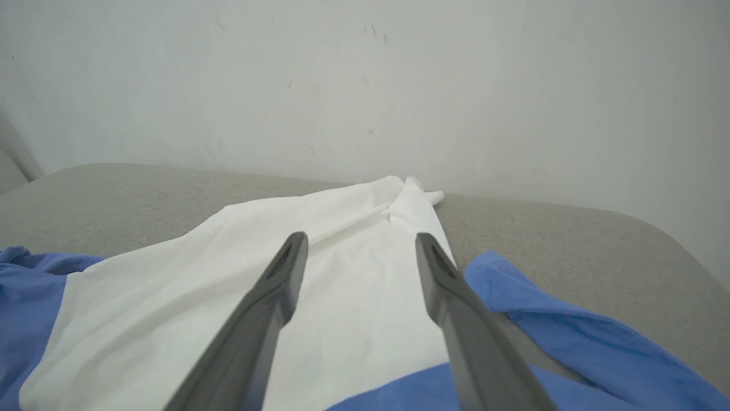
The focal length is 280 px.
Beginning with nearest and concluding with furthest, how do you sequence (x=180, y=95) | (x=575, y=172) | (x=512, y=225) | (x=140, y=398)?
(x=140, y=398), (x=512, y=225), (x=575, y=172), (x=180, y=95)

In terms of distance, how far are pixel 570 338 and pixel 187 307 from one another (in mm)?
294

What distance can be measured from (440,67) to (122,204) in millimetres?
501

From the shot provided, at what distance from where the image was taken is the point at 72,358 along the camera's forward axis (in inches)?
7.46

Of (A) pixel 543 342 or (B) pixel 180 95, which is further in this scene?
(B) pixel 180 95

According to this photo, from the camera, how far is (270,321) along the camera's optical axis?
0.234 ft

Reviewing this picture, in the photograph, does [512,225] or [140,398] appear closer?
[140,398]

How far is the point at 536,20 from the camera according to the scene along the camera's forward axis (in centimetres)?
37.5

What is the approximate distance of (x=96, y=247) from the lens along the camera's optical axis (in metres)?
0.292

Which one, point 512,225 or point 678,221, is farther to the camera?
point 678,221

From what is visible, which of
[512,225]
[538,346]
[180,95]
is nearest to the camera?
[538,346]

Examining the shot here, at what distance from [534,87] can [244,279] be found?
473 mm

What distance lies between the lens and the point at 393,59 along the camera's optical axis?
0.449 meters

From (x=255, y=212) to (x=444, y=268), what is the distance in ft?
0.860

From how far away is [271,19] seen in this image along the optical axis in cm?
45.8

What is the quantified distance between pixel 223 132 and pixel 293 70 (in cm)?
23.2

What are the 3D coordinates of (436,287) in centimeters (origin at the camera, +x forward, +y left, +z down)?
(8.5, -2.2, 2.5)

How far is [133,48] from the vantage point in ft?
1.800

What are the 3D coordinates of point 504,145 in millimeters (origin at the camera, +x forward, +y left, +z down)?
(482, -242, -102)

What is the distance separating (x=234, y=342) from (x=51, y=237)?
16.41 inches

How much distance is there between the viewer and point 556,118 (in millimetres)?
439

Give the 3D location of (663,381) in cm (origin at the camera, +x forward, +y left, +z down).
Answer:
(16.3, -18.7, 11.1)

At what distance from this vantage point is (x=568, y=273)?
10.86 inches
